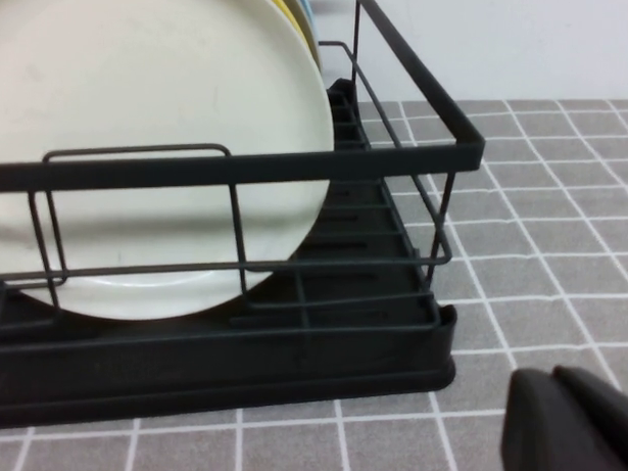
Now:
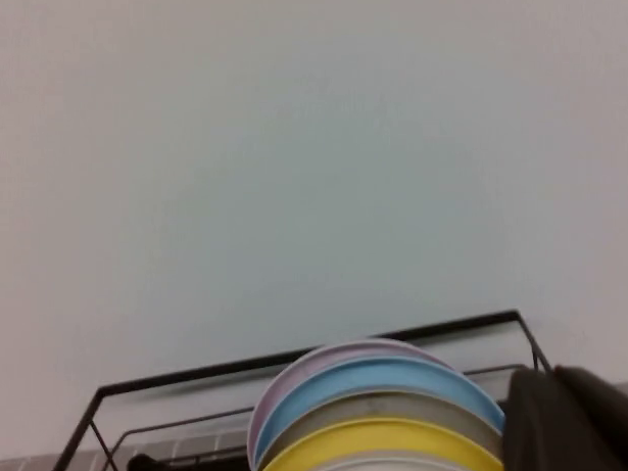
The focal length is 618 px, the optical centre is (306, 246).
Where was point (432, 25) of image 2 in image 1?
out of view
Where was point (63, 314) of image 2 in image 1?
out of view
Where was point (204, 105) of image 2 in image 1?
out of view
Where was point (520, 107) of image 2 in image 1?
out of view
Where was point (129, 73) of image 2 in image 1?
out of view
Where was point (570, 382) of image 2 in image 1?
on the gripper
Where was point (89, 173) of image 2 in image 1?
out of view
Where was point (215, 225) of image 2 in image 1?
out of view
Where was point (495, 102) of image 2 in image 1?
out of view
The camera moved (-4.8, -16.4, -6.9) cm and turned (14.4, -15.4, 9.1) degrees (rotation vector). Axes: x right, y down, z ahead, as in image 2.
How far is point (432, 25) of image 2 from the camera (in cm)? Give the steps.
Match in image 1: out of view, so can't triangulate
Depth by eye ≈ 45.5 cm
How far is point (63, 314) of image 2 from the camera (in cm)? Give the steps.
Match in image 1: out of view, so can't triangulate
Depth by eye ≈ 61.7 cm
